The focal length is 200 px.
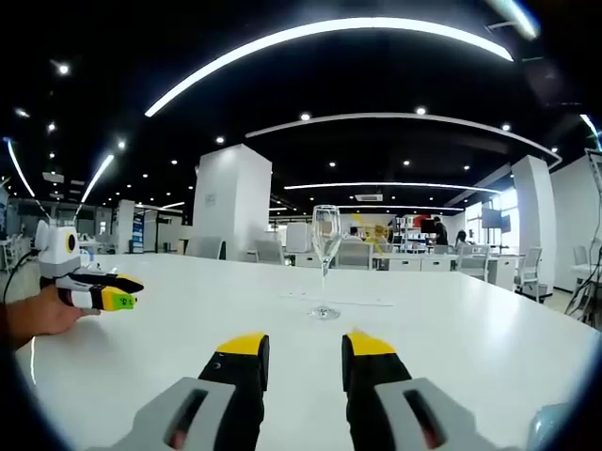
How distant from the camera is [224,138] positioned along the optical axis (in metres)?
2.73

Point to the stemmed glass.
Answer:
(325, 259)

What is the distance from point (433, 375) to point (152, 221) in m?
8.23

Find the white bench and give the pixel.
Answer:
[489,347]

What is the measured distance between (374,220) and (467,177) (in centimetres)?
293.5

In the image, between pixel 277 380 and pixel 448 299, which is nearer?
pixel 277 380

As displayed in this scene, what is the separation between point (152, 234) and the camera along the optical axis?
594.5 centimetres

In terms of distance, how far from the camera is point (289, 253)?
8.710ft

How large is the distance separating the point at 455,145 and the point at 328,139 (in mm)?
2477

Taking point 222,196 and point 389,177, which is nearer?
point 222,196

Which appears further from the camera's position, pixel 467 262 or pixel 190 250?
pixel 467 262

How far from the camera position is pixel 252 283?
0.67 metres

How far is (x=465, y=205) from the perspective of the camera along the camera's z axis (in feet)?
15.22

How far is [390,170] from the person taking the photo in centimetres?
426.6

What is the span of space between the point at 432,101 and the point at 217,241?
3.08 meters

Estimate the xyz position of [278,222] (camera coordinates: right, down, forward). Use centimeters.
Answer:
(-64.7, -46.8, 527.5)

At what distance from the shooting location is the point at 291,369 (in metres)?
0.20

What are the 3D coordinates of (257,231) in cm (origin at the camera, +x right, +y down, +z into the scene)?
(-79.0, -14.0, 336.5)

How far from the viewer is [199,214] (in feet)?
9.58
